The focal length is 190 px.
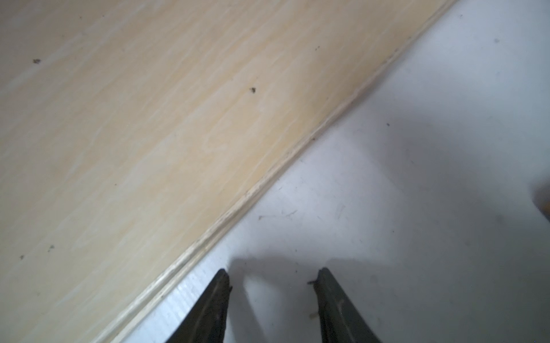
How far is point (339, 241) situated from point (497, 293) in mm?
76

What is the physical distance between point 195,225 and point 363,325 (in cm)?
7.7

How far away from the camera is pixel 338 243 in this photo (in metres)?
0.09

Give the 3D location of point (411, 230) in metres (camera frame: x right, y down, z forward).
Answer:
(0.068, 0.028, 0.095)

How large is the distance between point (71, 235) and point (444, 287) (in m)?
0.18

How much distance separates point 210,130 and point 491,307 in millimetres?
156

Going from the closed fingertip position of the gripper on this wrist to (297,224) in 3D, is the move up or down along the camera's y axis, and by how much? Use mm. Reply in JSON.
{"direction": "up", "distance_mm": 26}

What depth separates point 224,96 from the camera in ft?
0.34

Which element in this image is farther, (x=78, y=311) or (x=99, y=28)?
(x=99, y=28)

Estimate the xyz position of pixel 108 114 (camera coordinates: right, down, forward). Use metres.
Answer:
(-0.087, -0.027, 0.101)

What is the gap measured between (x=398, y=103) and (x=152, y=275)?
0.484 ft

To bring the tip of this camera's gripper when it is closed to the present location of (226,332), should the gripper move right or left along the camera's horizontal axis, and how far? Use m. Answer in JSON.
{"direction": "left", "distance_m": 0.022}

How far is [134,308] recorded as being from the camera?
0.288ft

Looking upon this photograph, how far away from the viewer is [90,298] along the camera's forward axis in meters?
0.09

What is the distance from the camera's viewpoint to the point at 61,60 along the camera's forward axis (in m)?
0.11

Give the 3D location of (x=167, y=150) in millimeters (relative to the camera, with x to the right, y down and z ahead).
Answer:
(-54, -9, 98)

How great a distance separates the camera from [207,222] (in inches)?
3.66

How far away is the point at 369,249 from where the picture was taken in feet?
0.31

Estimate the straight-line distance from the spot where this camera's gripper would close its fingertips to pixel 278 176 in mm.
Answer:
48

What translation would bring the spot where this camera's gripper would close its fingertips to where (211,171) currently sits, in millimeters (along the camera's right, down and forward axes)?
(-32, -50, 2)

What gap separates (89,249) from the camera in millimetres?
91

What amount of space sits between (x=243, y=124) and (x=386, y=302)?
0.11 m

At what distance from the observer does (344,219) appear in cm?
9.5
